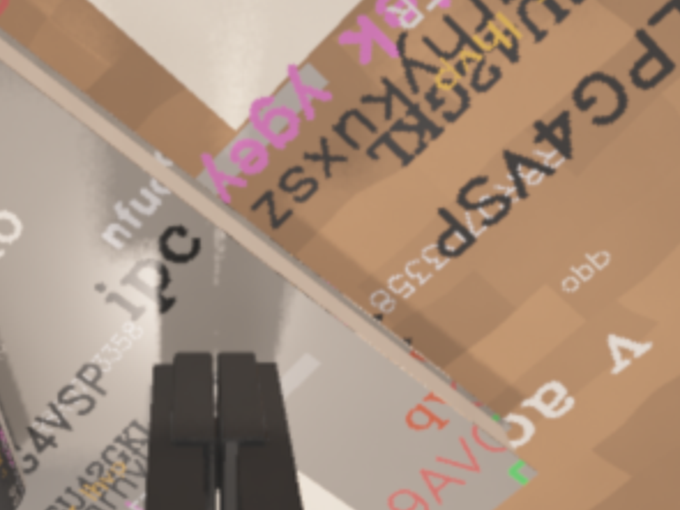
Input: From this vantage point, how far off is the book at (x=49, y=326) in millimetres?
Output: 160 mm
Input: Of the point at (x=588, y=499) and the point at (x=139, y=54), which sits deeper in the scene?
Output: the point at (x=588, y=499)
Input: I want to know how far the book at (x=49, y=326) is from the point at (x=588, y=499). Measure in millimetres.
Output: 141 mm
